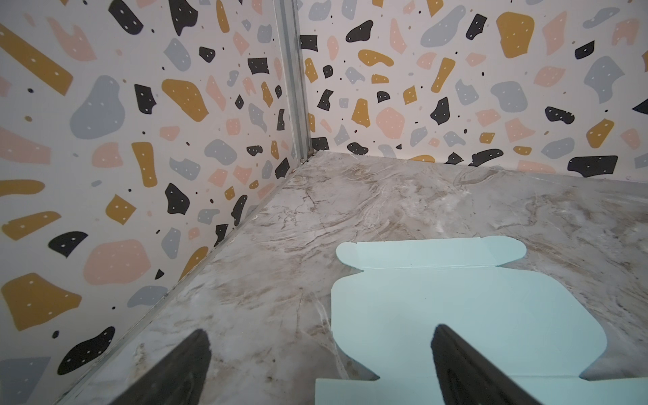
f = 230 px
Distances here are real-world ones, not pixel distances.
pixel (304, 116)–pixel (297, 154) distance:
84mm
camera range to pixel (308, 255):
283mm
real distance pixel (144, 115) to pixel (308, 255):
246mm
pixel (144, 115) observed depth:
264mm
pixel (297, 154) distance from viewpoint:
561mm
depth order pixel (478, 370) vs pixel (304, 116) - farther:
pixel (304, 116)
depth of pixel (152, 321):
234mm
